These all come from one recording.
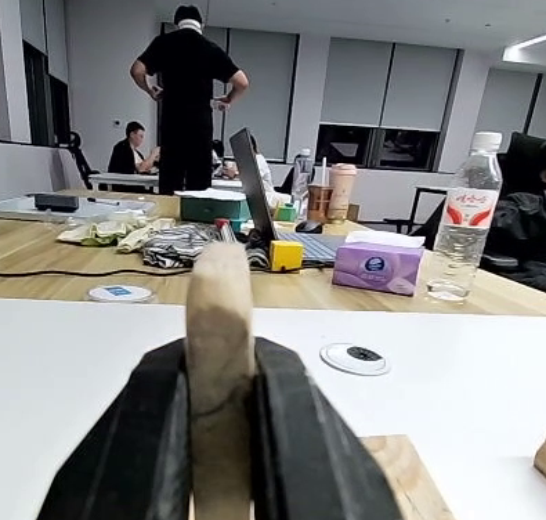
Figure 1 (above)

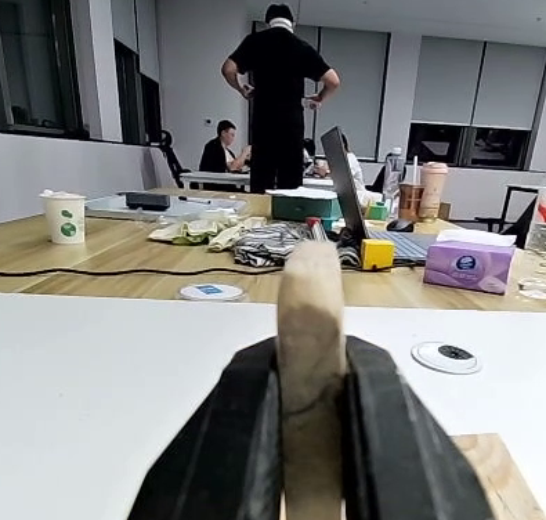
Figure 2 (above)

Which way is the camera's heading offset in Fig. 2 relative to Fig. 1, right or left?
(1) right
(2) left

(2)

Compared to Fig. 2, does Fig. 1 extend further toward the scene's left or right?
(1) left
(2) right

(2)

